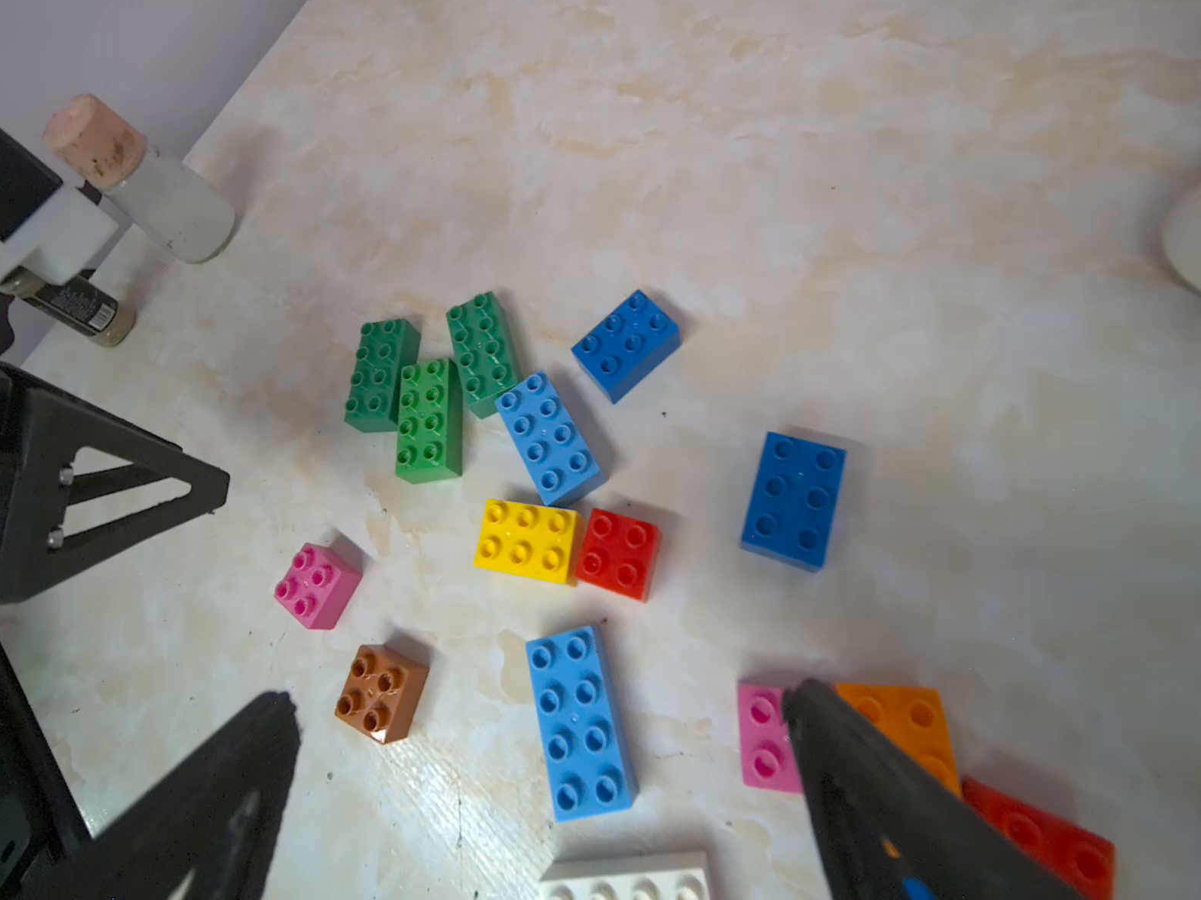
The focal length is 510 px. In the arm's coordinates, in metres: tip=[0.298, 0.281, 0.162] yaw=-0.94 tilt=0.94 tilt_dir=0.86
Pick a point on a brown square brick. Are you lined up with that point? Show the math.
Brown square brick: pixel (383, 685)
Going straight down, the gripper lands at: (649, 702)
Error right in the picture: about -0.122 m
Error up in the picture: about 0.005 m
Picture right, in the arm's axes = (cos(yaw), sin(yaw)) = (cos(-0.94), sin(-0.94)) = (0.590, -0.808)
Picture up, in the arm's axes = (-sin(yaw), cos(yaw)) = (0.808, 0.590)
Move = error right * picture right + error up * picture up = -0.122 * (0.590, -0.808) + 0.005 * (0.808, 0.590) = (-0.068, 0.102) m
Target = tip + move = (0.298, 0.281) + (-0.068, 0.102) = (0.230, 0.383) m
Distance to move = sqrt((-0.068)^2 + 0.102^2) = 0.123 m
Lined up (within 0.02 m)? 0.123 >= 0.02, so no
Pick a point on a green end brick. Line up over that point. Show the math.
Green end brick: pixel (388, 338)
Going straight down, the gripper lands at: (649, 702)
Error right in the picture: about -0.146 m
Error up in the picture: about 0.193 m
Picture right, in the arm's axes = (cos(yaw), sin(yaw)) = (cos(-0.94), sin(-0.94)) = (0.590, -0.808)
Picture up, in the arm's axes = (-sin(yaw), cos(yaw)) = (0.808, 0.590)
Move = error right * picture right + error up * picture up = -0.146 * (0.590, -0.808) + 0.193 * (0.808, 0.590) = (0.070, 0.232) m
Target = tip + move = (0.298, 0.281) + (0.070, 0.232) = (0.368, 0.513) m
Distance to move = sqrt(0.070^2 + 0.232^2) = 0.242 m
Already lined up (within 0.02 m)? 0.242 >= 0.02, so no
